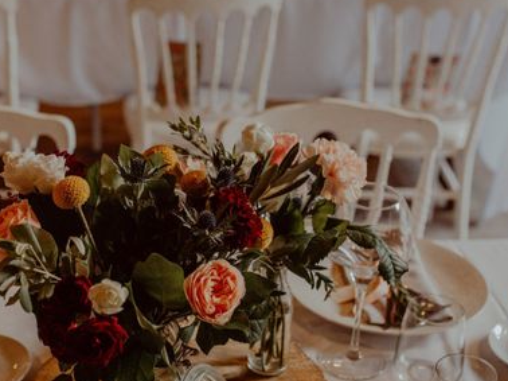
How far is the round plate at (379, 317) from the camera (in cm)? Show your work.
Endpoints: (301, 306), (481, 273)
Real size ≈ 28.9 cm
Size in pixels = √((481 − 301)² + (306 − 273)²) = 183 px
Focal length ≈ 870 px
Distance from the camera = focal length × real size / size in pixels = 870 × 28.9 / 183 = 137.4 cm
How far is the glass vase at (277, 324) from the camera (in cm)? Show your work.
Endpoints: (280, 271), (264, 376)
Real size ≈ 14.0 cm
Size in pixels = √((280 − 264)² + (376 − 271)²) = 106 px
Distance from the camera = focal length × real size / size in pixels = 870 × 14.0 / 106 = 114.9 cm
